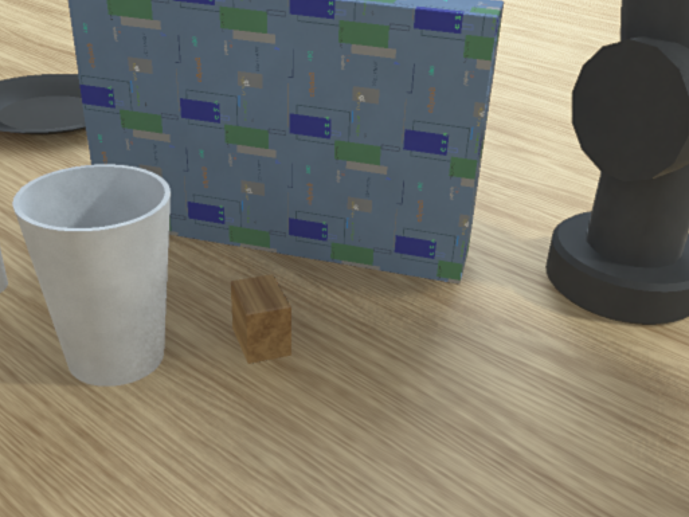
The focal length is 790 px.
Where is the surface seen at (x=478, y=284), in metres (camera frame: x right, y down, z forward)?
(0.103, 0.019, 0.598)

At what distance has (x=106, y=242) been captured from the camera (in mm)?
419

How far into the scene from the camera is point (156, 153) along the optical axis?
608 mm

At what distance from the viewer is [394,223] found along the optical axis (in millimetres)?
585

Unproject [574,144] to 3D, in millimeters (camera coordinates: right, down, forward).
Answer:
(249, -124, 852)

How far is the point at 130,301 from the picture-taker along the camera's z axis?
0.45 m

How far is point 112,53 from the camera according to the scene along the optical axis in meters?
0.58

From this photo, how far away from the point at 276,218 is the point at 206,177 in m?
0.06

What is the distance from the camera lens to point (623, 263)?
563 mm

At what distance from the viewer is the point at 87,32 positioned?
57.3cm

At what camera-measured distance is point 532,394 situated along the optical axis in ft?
1.60

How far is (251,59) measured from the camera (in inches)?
21.69

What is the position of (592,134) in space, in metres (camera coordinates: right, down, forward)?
(0.169, -0.084, 0.533)
